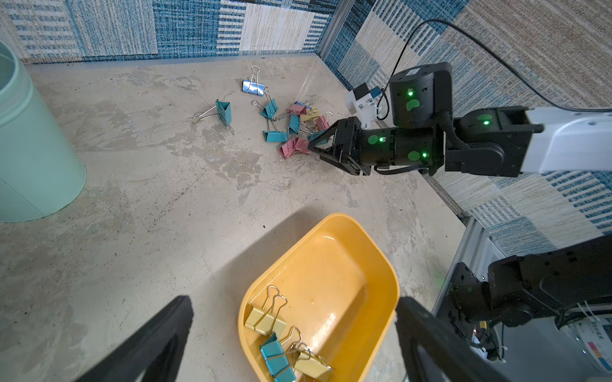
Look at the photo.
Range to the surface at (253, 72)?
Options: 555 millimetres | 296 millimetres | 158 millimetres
555 millimetres
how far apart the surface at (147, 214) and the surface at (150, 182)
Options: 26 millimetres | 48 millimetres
48 millimetres
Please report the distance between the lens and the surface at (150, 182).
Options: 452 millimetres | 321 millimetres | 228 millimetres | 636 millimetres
321 millimetres
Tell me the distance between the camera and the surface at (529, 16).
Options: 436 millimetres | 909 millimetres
436 millimetres
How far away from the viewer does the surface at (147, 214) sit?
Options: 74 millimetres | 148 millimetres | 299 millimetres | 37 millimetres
299 millimetres
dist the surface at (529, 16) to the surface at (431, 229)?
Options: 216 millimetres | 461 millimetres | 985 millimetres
461 millimetres
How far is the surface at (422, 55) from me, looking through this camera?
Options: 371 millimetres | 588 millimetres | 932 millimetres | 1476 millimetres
588 millimetres
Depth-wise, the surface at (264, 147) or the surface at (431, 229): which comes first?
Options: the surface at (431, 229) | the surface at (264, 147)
the surface at (264, 147)
